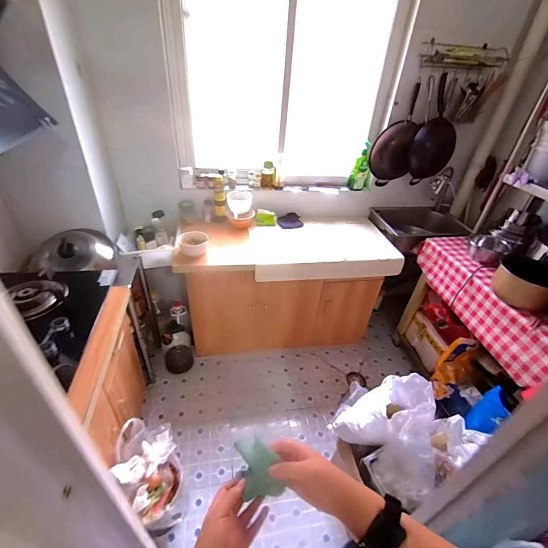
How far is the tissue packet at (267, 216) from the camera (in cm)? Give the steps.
Endpoints: (255, 217), (276, 217)
Physical size ≈ 13.0 cm
Size in pixels = 276 − 255 = 21 px
Focal length ≈ 300 px
Depth = focal length × physical size ÷ size in pixels = 300 × 13.0 ÷ 21 = 185.7 cm
